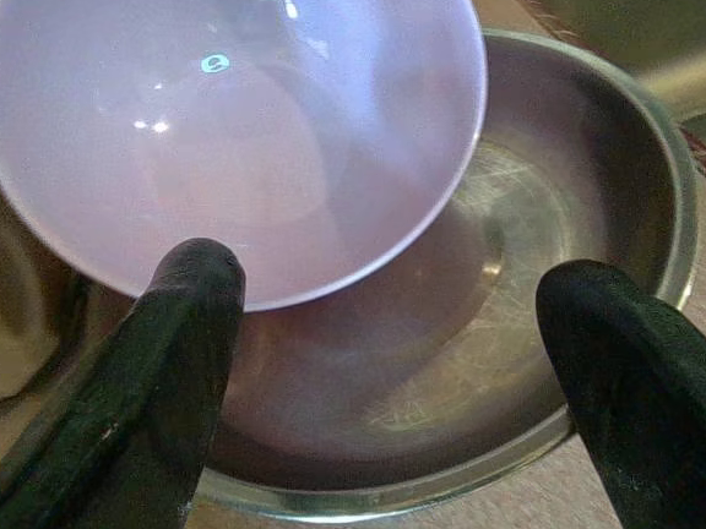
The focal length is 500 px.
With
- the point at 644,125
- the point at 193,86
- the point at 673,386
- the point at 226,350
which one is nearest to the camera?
the point at 673,386

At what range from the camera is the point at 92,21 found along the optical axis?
14.3 cm

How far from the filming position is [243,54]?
17.4cm

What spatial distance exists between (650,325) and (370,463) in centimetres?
8.9

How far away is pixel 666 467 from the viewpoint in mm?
65

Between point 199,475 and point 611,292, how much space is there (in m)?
0.07

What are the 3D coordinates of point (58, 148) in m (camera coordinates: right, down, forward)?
(-0.081, -0.032, 0.134)

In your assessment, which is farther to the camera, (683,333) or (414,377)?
(414,377)

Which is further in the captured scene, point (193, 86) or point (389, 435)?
point (193, 86)

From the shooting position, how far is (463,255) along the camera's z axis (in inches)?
6.74

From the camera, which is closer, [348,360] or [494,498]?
[494,498]

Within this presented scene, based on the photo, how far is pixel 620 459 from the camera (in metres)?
0.07

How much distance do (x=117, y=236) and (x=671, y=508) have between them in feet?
0.44

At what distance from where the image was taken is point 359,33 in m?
0.17

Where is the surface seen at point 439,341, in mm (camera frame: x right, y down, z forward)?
(27, 25, 156)

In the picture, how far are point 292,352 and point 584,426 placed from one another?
10.2 centimetres

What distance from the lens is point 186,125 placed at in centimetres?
16.5

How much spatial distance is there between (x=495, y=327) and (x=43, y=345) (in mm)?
153

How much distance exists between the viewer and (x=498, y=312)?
155 millimetres

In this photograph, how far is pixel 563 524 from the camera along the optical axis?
117 mm

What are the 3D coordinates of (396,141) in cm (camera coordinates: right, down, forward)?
(1.5, -4.2, 16.6)

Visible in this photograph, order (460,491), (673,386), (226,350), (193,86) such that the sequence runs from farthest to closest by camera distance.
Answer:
1. (193,86)
2. (460,491)
3. (226,350)
4. (673,386)

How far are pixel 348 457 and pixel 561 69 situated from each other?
0.450ft
